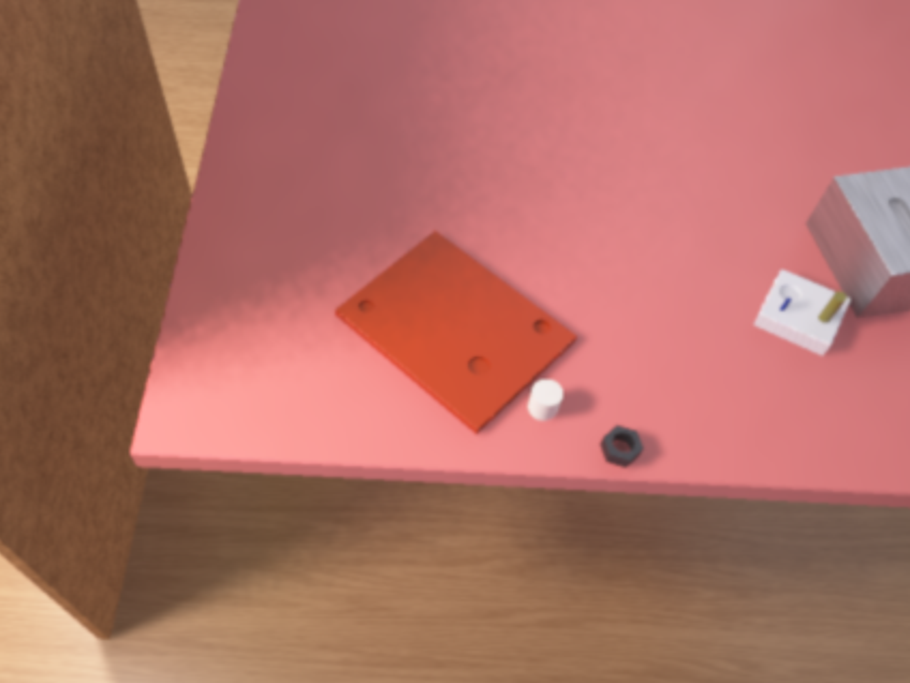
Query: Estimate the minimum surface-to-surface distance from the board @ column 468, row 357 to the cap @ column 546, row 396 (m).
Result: 0.011 metres
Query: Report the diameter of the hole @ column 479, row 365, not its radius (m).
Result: 0.022 metres
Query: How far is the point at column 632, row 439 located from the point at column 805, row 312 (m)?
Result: 0.234 metres
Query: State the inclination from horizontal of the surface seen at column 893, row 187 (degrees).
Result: 1°
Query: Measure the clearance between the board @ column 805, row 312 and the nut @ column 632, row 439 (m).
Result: 0.190 metres
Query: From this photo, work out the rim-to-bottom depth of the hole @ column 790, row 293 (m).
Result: 0.004 metres
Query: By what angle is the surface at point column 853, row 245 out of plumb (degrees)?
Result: 0°
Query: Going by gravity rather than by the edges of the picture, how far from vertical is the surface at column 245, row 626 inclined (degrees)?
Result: 90°
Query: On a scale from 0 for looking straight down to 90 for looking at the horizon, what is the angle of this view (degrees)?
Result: 34°
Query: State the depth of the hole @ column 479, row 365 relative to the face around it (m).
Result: 0.005 metres
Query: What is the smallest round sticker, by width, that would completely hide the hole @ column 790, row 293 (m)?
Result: 0.022 metres
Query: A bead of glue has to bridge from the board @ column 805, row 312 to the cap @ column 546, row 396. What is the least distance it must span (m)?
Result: 0.226 metres
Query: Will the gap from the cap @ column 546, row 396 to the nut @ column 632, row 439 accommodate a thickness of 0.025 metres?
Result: Yes
